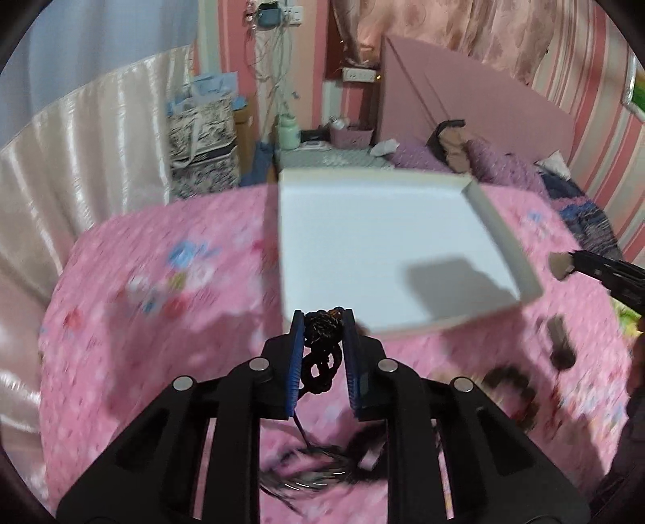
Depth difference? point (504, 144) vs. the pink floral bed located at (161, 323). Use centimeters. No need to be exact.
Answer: About 87 cm further away.
